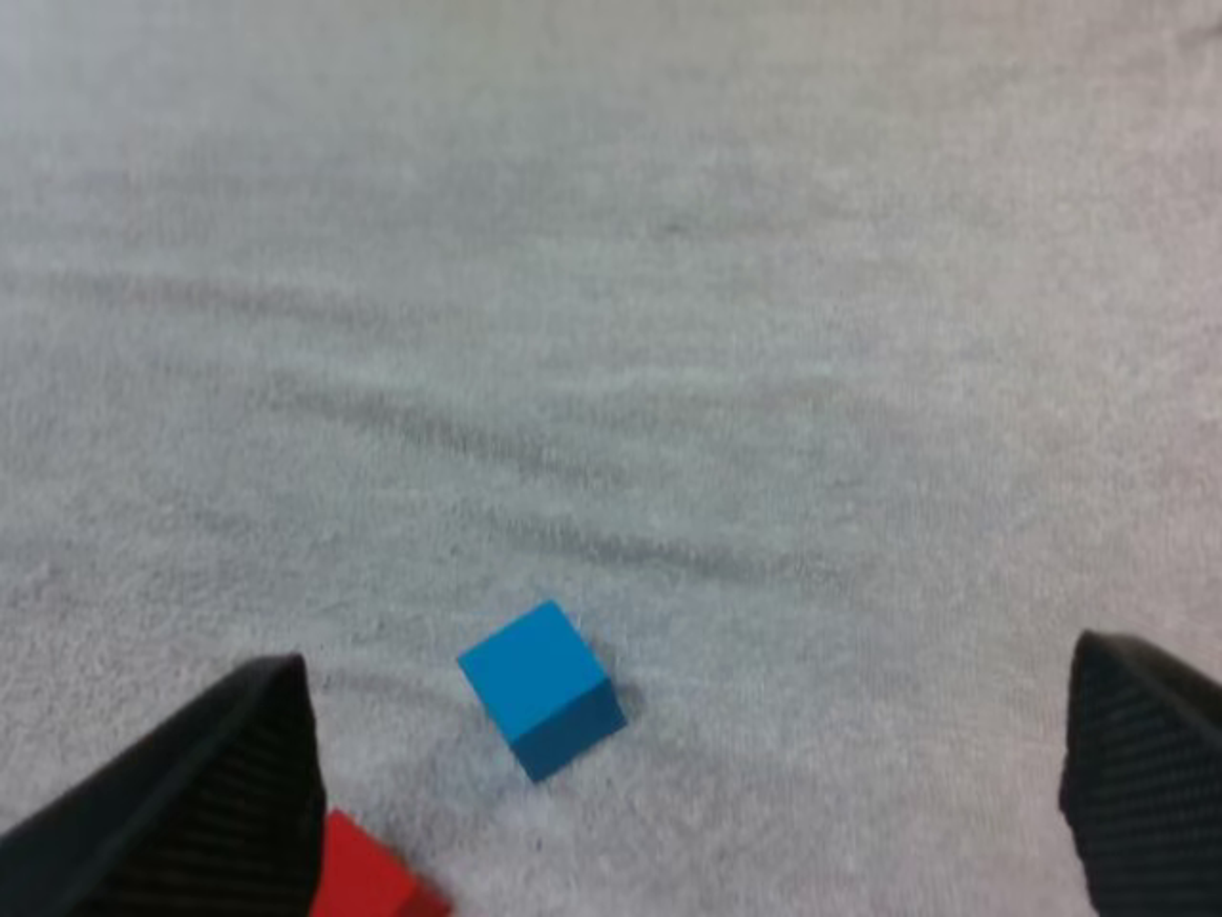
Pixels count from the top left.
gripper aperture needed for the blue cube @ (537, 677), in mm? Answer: 36 millimetres.
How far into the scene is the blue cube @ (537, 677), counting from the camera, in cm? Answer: 37.0 centimetres.
